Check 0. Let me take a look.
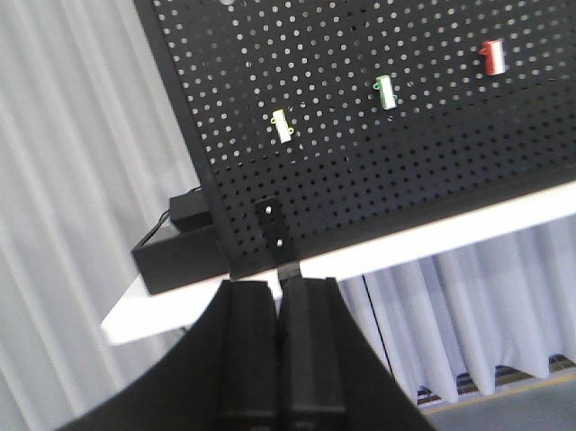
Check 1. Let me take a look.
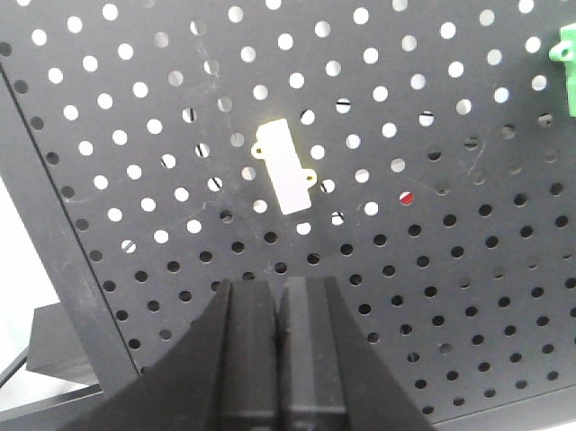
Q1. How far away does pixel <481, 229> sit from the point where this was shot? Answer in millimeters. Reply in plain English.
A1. About 197 mm.

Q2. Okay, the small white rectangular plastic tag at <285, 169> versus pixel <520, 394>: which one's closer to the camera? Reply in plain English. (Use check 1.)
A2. Going with the small white rectangular plastic tag at <285, 169>.

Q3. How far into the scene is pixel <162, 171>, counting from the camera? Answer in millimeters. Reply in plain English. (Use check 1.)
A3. Close to 191 mm.

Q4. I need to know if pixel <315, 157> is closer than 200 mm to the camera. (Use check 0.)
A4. No

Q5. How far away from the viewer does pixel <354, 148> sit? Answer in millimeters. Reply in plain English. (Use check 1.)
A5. Looks like 188 mm.

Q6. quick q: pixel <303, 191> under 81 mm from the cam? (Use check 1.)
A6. No

